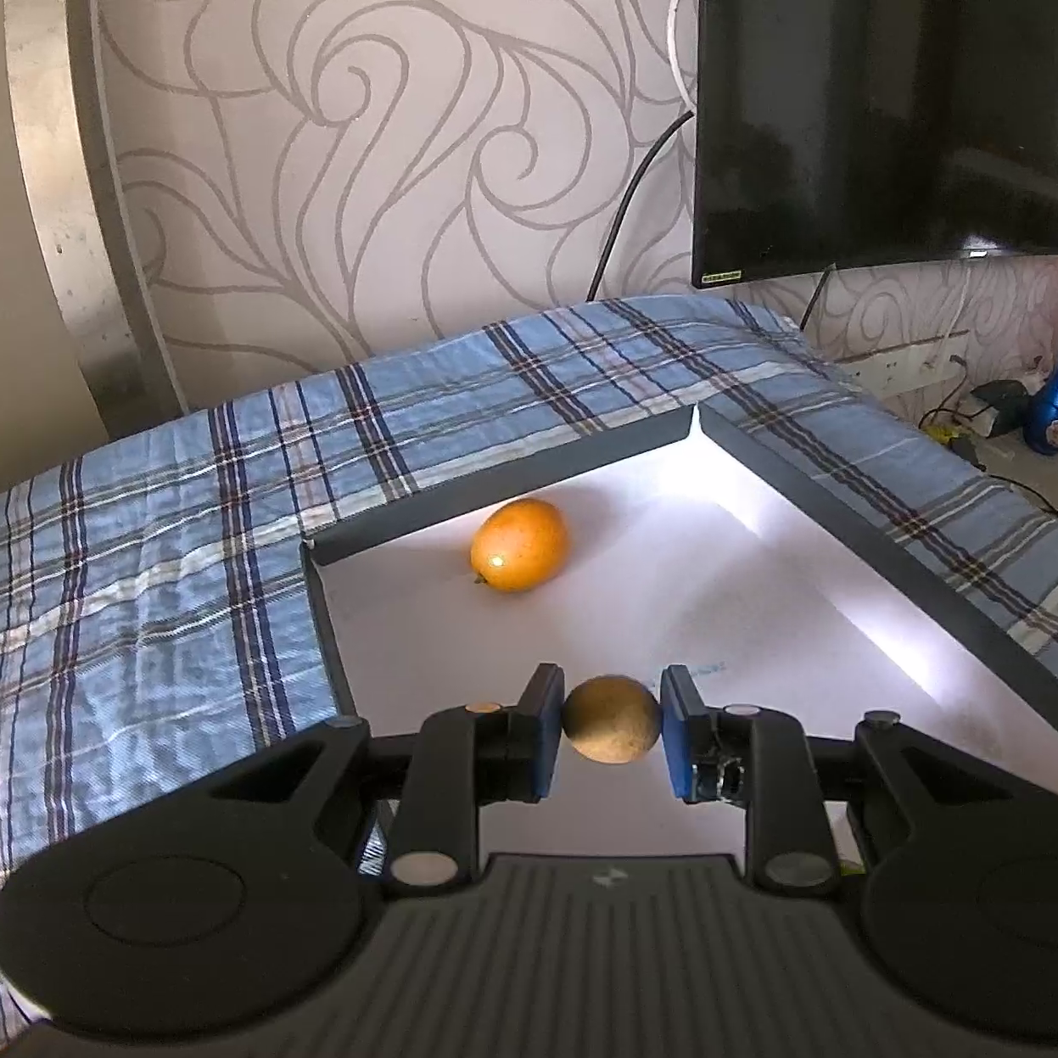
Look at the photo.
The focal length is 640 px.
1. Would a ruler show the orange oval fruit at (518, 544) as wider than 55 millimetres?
No
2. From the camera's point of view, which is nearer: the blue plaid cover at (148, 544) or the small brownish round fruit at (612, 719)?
The small brownish round fruit
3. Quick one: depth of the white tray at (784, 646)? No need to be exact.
21 centimetres
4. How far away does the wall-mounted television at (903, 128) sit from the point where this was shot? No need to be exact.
51 centimetres
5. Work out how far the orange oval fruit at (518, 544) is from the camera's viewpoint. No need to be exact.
22 centimetres
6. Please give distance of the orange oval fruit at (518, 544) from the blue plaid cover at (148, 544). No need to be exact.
21 centimetres
